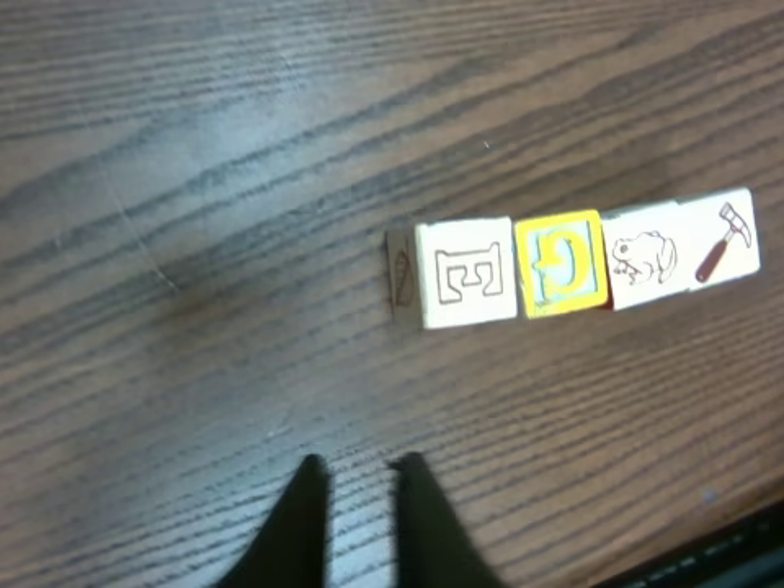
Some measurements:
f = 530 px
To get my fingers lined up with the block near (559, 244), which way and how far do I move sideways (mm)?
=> To be in line with the block near (559, 244), the fingertips should slide 62 millimeters to the right.
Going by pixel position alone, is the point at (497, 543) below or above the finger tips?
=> In the picture, the point at (497, 543) is below the finger tips.
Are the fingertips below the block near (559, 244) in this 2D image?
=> Yes.
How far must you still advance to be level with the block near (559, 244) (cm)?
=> Along where the gripper points, the separation between its tips and the block near (559, 244) is 7.8 centimeters.
